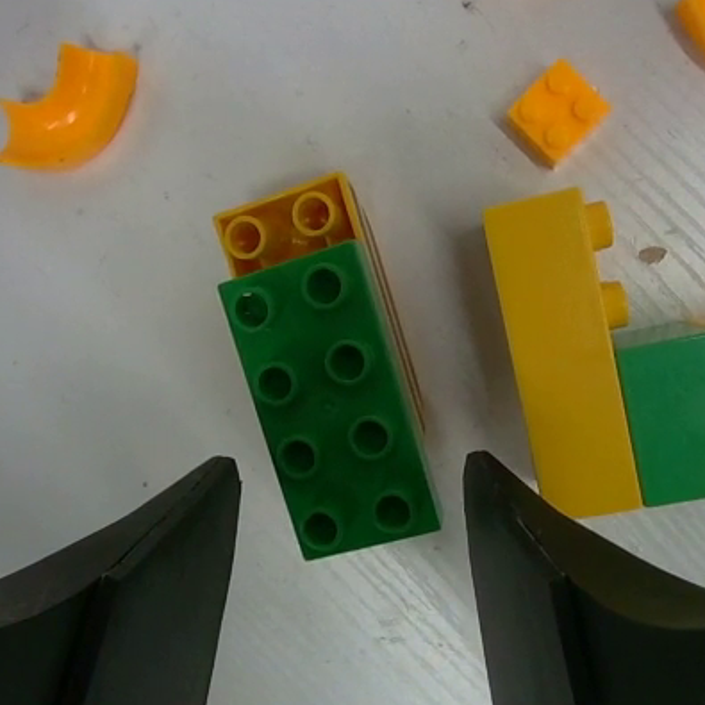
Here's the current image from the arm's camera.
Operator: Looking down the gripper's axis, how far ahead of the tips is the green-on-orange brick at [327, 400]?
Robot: 0.9 centimeters
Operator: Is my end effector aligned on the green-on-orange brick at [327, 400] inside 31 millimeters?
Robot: Yes
